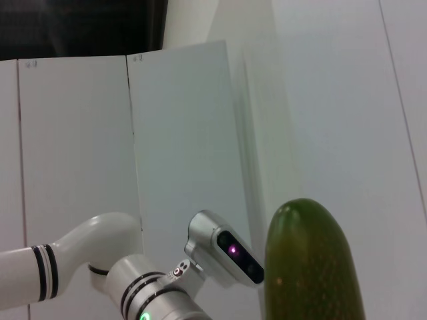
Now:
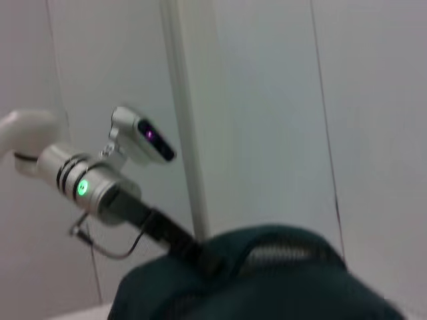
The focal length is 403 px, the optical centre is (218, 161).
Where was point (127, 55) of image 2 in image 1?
[202, 160]
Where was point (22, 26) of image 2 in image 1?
[108, 135]
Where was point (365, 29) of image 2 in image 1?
out of view
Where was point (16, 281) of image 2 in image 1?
out of view
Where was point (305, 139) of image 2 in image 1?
[412, 264]
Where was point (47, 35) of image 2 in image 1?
[129, 143]
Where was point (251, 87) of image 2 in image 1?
[336, 197]
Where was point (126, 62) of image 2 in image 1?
[201, 167]
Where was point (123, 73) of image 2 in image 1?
[198, 177]
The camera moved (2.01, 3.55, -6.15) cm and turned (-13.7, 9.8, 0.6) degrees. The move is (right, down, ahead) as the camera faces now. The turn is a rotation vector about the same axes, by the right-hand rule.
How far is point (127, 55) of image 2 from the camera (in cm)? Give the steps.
Match in image 1: (202, 160)
Lens distortion: small
Corrected for the turn = (202, 160) rotated by (13.7, -9.8, -0.6) degrees = (129, 61)
Parallax in y = 61 − 55 = 6 px, too small to triangulate
Estimated depth ≈ 144.8 cm
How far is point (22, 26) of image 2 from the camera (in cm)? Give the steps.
Match in image 1: (108, 135)
Lens distortion: small
Corrected for the turn = (108, 135) rotated by (13.7, -9.8, -0.6) degrees = (21, 31)
Parallax in y = 31 − 26 = 5 px, too small to triangulate
Estimated depth ≈ 139.4 cm
